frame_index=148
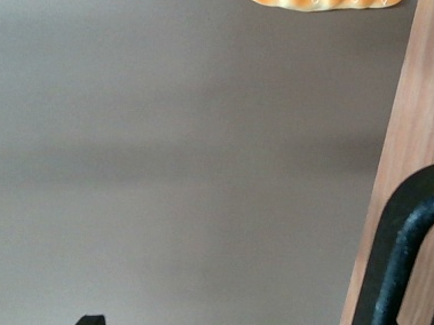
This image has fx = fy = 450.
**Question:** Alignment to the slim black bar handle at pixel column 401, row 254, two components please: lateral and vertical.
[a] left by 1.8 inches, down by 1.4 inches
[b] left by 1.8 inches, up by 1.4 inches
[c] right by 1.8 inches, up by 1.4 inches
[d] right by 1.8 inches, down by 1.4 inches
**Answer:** c

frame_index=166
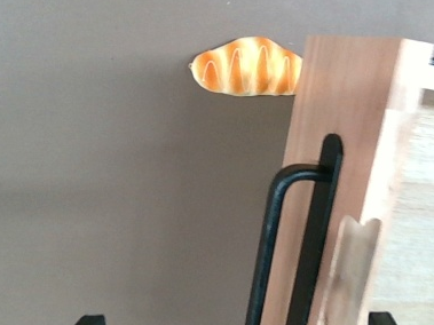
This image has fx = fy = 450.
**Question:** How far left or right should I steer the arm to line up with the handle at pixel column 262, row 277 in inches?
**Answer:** Right by 0.4 inches.

